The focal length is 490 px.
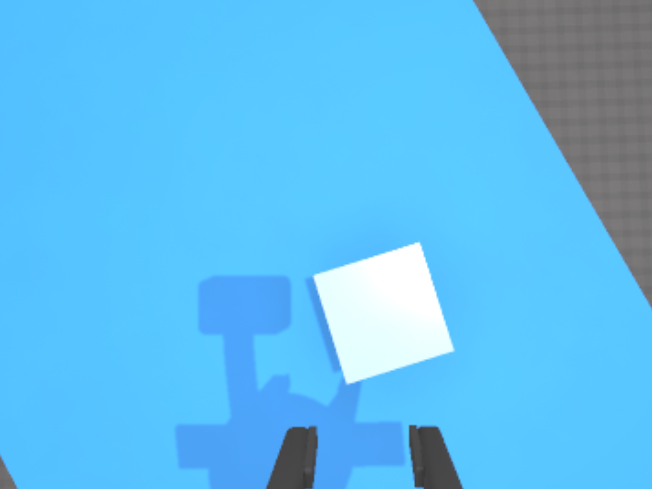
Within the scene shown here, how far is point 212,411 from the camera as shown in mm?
266

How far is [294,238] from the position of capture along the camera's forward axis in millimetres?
267

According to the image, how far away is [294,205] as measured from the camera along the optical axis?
0.268 meters

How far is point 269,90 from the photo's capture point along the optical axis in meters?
0.272

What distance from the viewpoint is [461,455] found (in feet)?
0.840

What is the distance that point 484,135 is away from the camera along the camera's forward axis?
26.3 centimetres

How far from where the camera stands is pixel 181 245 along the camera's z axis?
10.68 inches

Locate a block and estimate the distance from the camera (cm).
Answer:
[382,312], 22.2 cm

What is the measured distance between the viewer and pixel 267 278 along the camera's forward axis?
0.877 feet

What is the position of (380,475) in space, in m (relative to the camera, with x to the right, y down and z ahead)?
(0.030, 0.124, 0.258)
